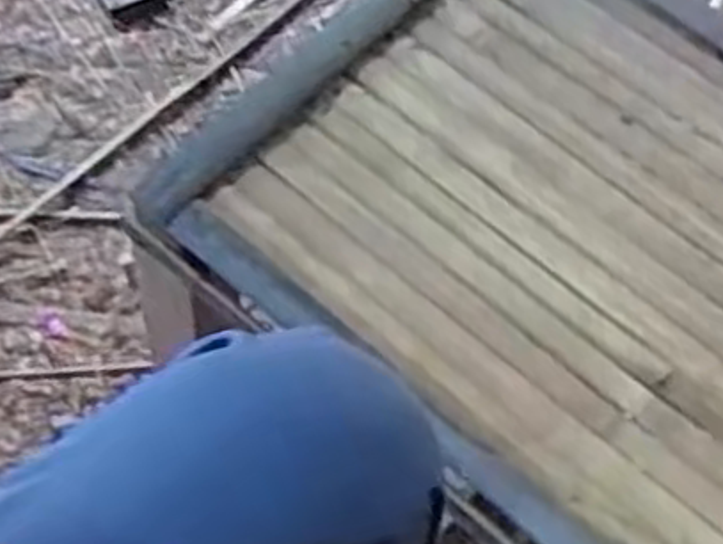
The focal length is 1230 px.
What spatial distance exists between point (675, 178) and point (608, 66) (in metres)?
0.080

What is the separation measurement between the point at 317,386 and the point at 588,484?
21.1cm

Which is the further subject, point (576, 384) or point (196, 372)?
point (576, 384)

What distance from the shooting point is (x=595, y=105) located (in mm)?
704

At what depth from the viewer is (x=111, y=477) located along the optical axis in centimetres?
43.5

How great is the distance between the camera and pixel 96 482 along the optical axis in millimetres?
436

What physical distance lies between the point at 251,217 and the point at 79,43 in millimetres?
556

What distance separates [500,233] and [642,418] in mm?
123

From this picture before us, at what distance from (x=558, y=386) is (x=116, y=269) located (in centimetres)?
51.1

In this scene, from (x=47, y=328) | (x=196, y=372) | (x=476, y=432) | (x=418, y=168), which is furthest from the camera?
(x=47, y=328)

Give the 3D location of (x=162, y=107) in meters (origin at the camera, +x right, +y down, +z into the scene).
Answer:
(-0.175, -0.145, 1.090)

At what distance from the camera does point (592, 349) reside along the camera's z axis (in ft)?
2.072

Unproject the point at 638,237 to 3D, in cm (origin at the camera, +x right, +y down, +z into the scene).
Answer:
(15.2, -1.9, 66.8)

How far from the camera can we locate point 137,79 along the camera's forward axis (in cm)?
110.9

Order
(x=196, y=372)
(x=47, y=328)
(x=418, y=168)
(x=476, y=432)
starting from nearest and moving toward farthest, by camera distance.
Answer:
(x=196, y=372) → (x=476, y=432) → (x=418, y=168) → (x=47, y=328)

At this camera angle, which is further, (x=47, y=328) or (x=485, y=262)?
(x=47, y=328)

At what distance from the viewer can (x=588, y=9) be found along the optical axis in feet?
2.405

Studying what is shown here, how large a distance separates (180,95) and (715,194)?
56.1 cm

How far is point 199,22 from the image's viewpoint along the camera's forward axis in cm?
115.0

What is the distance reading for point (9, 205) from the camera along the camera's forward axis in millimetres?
1055

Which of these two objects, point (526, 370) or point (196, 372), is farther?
point (526, 370)

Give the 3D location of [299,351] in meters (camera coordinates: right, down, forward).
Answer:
(-0.022, 0.028, 0.445)

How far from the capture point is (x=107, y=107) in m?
1.088
